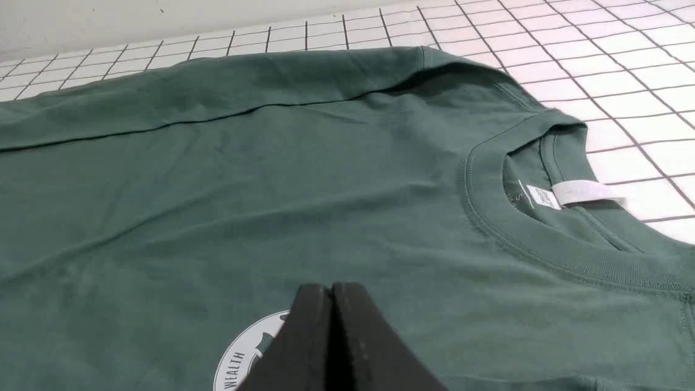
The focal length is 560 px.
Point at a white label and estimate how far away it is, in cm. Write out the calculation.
Location: (573, 192)
Edge pixels: (554, 193), (613, 188)
Apparent size = √((613 − 554)² + (193 − 188)²) = 59 px
Real size ≈ 3.6 cm
Depth = focal length × real size ÷ apparent size = 560 × 3.6 ÷ 59 = 34.2 cm
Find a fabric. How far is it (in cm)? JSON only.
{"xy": [136, 202], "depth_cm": 42.8}
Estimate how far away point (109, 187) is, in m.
0.450
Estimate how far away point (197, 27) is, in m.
0.777
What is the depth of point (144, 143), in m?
0.505
